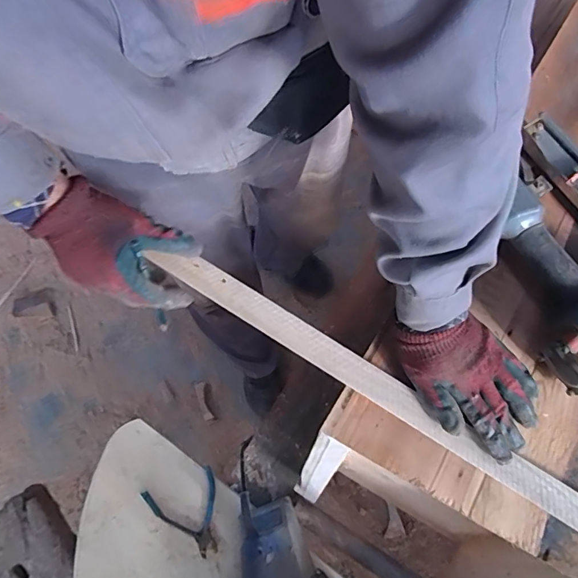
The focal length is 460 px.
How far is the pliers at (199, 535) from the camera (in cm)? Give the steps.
Edge pixels: (204, 466), (204, 558)
Real size across the view ≈ 13.9 cm
Size in pixels = 558 - 466 = 92 px
Distance = focal length × real size / size in pixels = 460 × 13.9 / 92 = 69.5 cm
